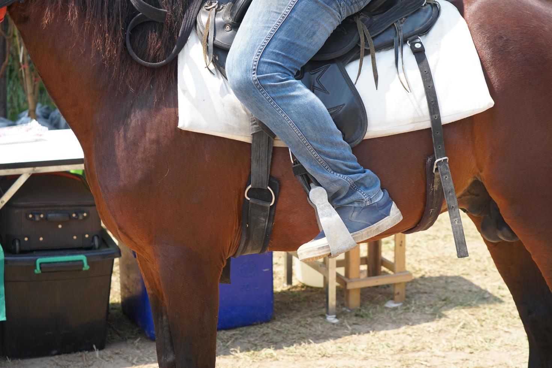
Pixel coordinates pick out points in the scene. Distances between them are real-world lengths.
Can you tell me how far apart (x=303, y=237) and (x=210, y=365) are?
22.9 inches

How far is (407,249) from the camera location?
11422mm

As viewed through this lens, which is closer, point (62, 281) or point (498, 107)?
point (498, 107)

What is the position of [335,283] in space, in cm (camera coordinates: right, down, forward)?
(43, 73, 807)

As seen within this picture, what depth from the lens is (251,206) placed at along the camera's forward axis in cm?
384

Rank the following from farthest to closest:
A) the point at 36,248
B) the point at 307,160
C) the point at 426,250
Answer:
1. the point at 426,250
2. the point at 36,248
3. the point at 307,160

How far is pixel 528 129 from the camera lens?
379 cm

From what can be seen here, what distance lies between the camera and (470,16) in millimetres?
3982

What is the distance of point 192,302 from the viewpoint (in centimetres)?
387

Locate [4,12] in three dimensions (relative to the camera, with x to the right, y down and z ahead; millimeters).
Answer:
(-886, -560, 3580)

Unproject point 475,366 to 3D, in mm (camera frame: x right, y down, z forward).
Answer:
(1187, 1086, 6531)

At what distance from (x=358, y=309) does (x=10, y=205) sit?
314 centimetres

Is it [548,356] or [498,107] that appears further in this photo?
[548,356]

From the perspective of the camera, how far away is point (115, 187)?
371 cm

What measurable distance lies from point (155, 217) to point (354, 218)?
677 mm

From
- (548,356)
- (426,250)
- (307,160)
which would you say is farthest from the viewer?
(426,250)

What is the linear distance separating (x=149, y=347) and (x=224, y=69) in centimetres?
389

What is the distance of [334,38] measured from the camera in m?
3.87

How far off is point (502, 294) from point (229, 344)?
2.64m

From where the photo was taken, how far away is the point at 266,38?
11.5 feet

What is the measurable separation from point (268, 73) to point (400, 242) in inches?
202

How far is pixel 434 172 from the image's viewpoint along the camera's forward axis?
3.88 m

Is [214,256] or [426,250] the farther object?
[426,250]
